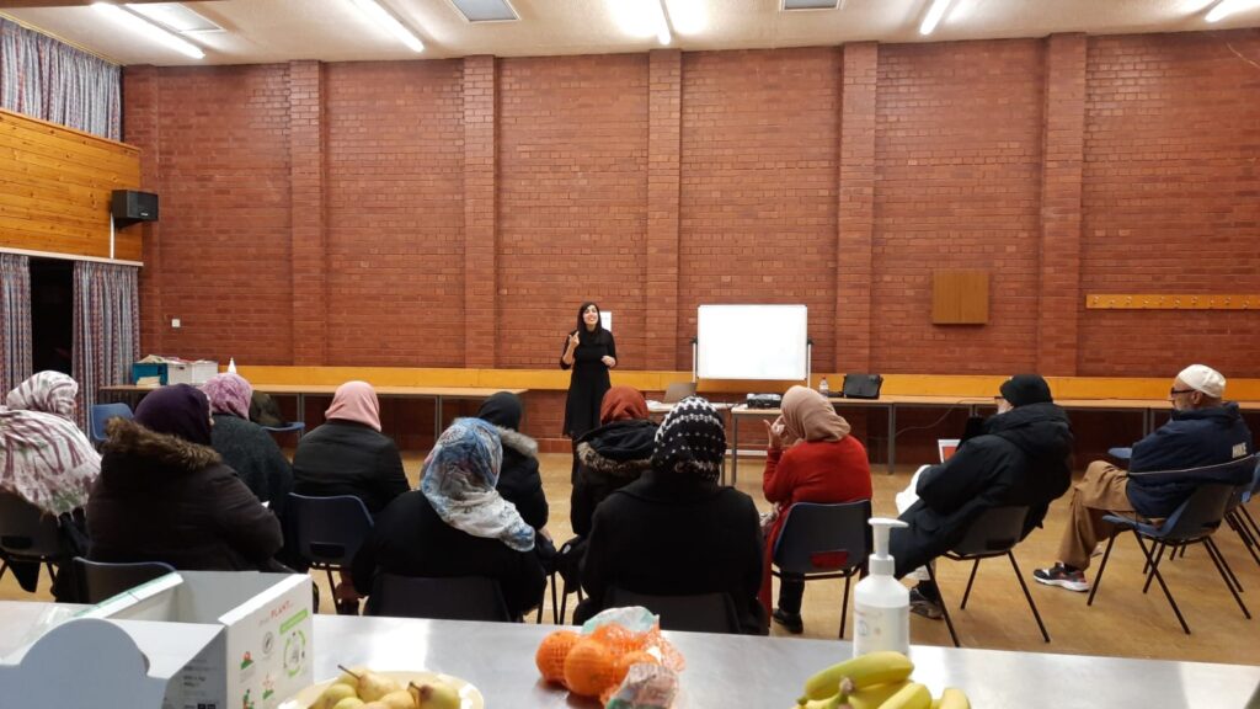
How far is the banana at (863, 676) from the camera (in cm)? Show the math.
Endpoints: (804, 687), (913, 665)
True size ≈ 14.5 cm
Size in pixels = √((913 - 804)² + (687 - 665)²) = 111 px
Focal length ≈ 820 px
Depth = focal length · true size / size in pixels = 820 · 14.5 / 111 = 107.1 cm
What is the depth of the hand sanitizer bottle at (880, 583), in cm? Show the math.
Endpoints: (881, 517), (881, 651)
True size ≈ 20.5 cm
Size in pixels = 651 - 517 = 134 px
Depth = focal length · true size / size in pixels = 820 · 20.5 / 134 = 125.4 cm
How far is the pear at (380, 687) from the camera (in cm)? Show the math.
Endpoints: (355, 688), (399, 688)
True size ≈ 6.0 cm
Size in pixels = 399 - 355 = 44 px
Depth = focal length · true size / size in pixels = 820 · 6.0 / 44 = 111.8 cm
